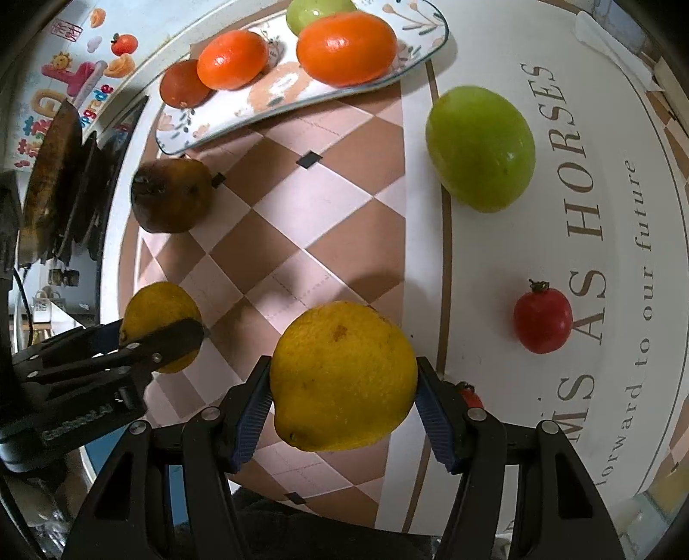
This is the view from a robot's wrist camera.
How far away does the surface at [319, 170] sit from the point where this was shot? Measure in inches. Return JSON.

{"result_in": 6.1}

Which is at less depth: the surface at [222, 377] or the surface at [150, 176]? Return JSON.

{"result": "surface at [150, 176]"}

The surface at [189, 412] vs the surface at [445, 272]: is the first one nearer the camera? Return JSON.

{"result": false}

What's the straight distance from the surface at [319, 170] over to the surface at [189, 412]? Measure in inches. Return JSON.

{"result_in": 8.7}

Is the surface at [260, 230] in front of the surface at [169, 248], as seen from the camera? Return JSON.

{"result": true}

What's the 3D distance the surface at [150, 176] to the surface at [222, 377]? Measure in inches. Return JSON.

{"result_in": 5.9}

